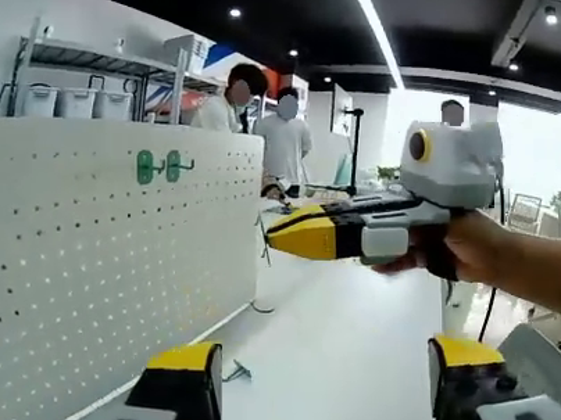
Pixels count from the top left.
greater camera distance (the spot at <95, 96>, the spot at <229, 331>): spot at <95, 96>
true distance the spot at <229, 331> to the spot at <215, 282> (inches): 4.1
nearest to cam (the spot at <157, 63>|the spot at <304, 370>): spot at <304, 370>
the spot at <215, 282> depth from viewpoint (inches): 20.9
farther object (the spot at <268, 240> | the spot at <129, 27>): spot at <129, 27>
